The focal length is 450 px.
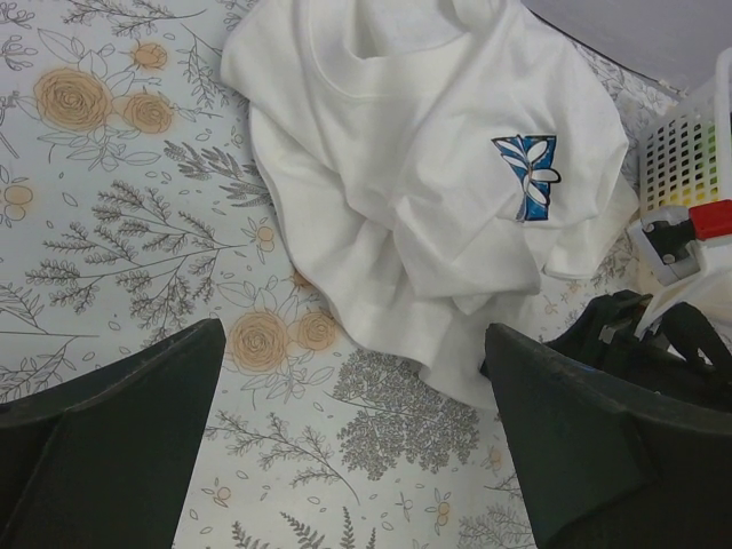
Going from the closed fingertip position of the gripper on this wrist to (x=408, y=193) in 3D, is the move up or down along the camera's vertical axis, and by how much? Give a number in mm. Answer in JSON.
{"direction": "up", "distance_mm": 72}

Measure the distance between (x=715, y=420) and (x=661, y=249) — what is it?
20.4cm

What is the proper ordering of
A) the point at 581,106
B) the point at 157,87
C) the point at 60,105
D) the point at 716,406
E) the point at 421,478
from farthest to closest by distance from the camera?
the point at 581,106 > the point at 421,478 > the point at 157,87 > the point at 60,105 > the point at 716,406

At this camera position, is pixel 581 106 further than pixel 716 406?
Yes

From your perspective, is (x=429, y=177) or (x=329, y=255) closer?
(x=429, y=177)

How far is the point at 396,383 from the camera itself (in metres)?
0.328

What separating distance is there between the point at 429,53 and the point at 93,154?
0.217m

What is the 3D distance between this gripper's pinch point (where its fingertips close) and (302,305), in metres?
0.161

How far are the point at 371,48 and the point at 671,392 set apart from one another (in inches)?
10.78

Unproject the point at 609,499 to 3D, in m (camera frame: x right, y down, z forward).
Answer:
(0.044, 0.039, 0.077)

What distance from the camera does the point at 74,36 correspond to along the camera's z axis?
269 mm

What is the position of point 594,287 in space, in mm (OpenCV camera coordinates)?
(233, 9, 438)

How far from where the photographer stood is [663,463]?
6.4cm

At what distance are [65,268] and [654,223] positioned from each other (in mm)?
327

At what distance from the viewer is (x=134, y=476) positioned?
0.303 ft

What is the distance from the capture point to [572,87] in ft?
1.149

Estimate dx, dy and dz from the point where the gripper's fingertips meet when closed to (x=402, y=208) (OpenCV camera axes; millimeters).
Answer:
(30, -62, 134)

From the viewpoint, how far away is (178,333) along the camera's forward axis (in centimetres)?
12.8

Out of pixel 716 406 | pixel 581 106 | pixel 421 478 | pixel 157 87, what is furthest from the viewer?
pixel 581 106

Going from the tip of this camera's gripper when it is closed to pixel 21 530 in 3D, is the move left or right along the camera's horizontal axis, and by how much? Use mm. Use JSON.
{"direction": "left", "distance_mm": 48}

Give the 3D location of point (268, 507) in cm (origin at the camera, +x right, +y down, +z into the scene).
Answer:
(-5.5, 14.2, 27.7)

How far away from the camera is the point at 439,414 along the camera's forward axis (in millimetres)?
341

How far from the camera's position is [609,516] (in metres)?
0.078

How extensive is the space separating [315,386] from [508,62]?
10.53 inches

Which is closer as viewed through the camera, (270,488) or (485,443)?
(270,488)

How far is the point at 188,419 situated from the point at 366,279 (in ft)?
0.703

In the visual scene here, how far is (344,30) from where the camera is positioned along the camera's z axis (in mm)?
285
